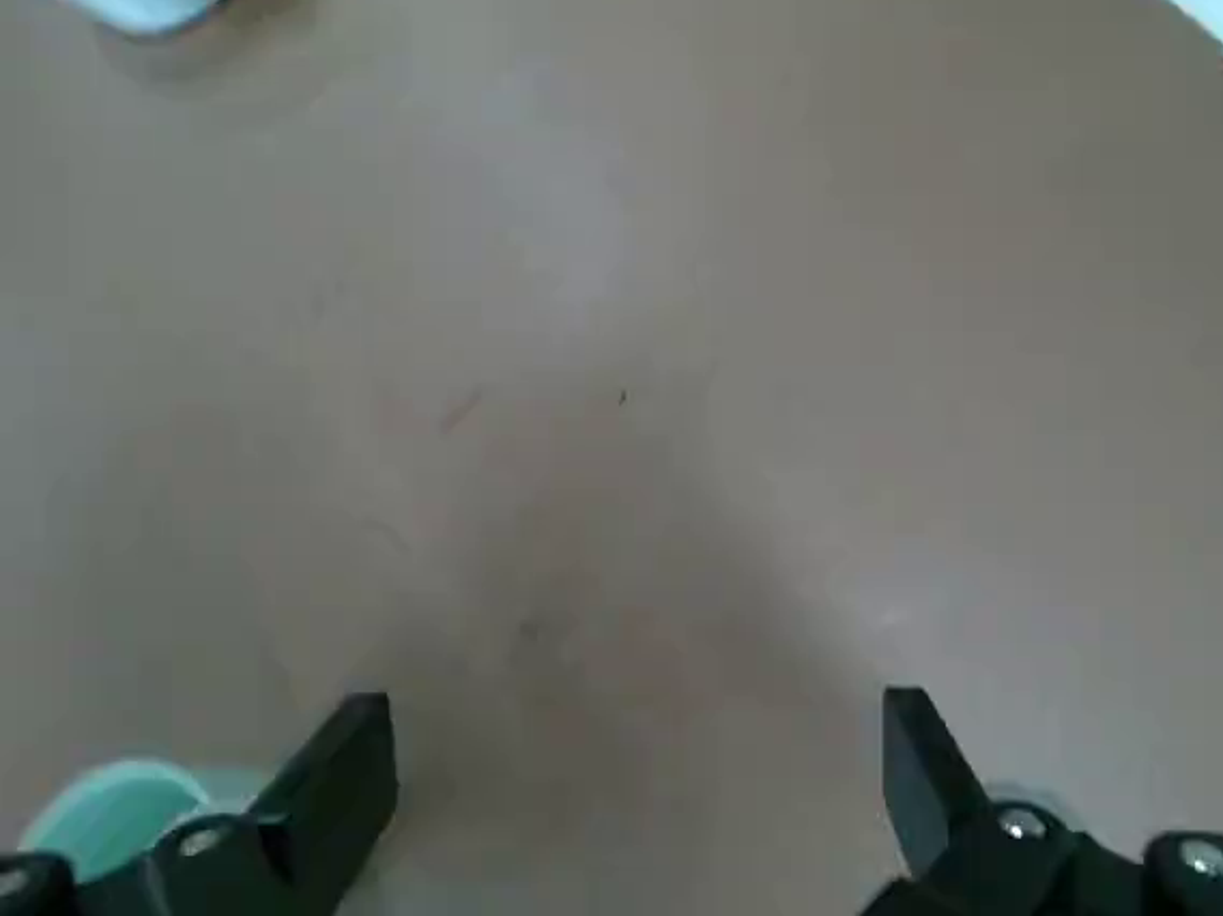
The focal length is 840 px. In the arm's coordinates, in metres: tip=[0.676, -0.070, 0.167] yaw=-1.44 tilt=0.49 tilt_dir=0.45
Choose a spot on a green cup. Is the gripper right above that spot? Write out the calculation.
Green cup: pixel (104, 816)
Where the gripper would land: (742, 699)
Offset right in the image ≈ -0.200 m
Offset up in the image ≈ -0.036 m
Image right, in the arm's axes = (cos(yaw), sin(yaw)) = (cos(-1.44), sin(-1.44)) = (0.130, -0.991)
Image up, in the arm's axes = (-sin(yaw), cos(yaw)) = (0.991, 0.130)
Move = offset right · image right + offset up · image up = -0.200 · (0.130, -0.991) + (-0.036) · (0.991, 0.130) = (-0.062, 0.194) m
Goal = tip + move = (0.676, -0.070) + (-0.062, 0.194) = (0.614, 0.124) m
Length of the move = √((-0.062)² + 0.194²) = 0.204 m
Lined up (within 0.02 m)? 0.204 ≥ 0.02, so no
